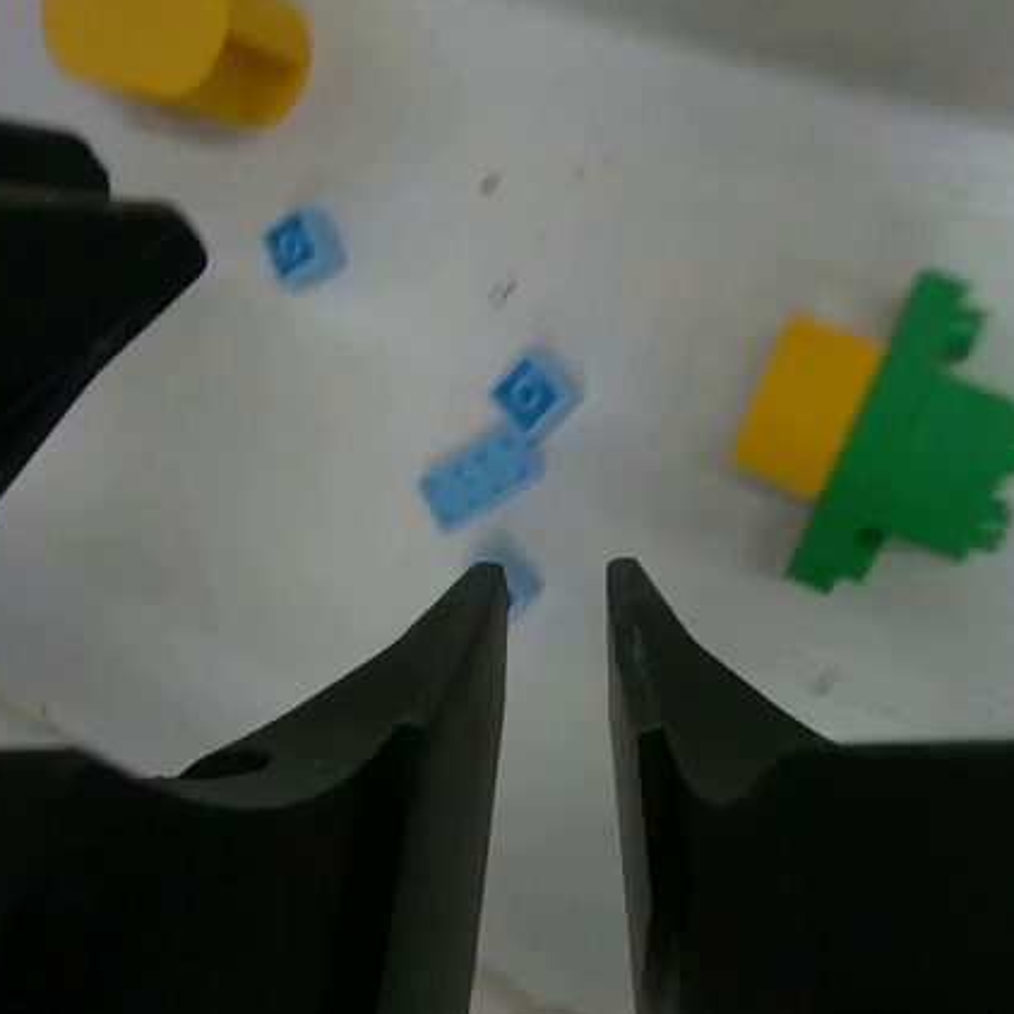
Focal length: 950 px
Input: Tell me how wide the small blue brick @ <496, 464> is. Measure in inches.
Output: 0.7 in
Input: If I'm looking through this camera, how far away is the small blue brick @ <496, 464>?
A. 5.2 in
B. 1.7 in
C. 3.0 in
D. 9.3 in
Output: D
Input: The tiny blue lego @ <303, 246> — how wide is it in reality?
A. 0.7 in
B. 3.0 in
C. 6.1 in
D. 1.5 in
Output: A
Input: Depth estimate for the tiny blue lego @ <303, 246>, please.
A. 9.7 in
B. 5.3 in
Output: A
